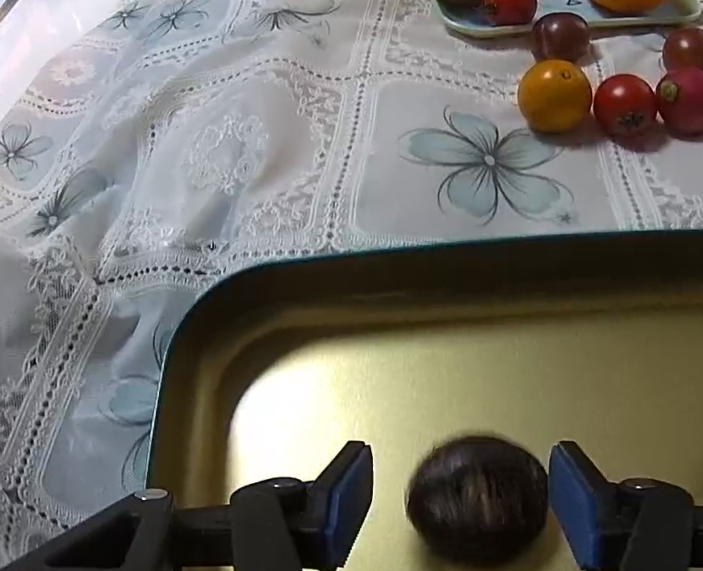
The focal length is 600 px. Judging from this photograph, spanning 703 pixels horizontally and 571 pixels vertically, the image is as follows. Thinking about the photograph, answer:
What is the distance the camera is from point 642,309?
0.709 ft

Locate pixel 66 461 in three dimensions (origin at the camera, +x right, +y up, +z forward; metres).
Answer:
(-0.121, -0.069, 0.222)

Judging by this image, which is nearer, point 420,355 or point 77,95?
point 420,355

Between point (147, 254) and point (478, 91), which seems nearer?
point (147, 254)

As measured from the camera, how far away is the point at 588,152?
275mm

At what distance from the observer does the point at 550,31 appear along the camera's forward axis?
12.23 inches

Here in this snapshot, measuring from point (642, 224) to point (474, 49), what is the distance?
169 millimetres

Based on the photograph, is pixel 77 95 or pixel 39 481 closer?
pixel 39 481

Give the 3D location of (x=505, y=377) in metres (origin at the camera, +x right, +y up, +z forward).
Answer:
(0.056, -0.034, 0.212)

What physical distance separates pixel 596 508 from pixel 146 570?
7.6 centimetres

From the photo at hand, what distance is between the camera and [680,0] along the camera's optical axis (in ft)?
1.144

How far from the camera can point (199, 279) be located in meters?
0.261

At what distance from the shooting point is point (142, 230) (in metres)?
0.282

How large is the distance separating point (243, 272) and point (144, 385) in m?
0.075

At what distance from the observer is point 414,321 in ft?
0.750

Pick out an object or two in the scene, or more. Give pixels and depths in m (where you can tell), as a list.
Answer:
- floral lace tablecloth (489, 160)
- blurred dark tomato (477, 499): 0.165 m
- pale plate (679, 7): 0.345 m
- gold metal tray (618, 289): 0.216 m

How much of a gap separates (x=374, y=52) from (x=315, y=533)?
293 mm

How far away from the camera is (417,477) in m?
0.177
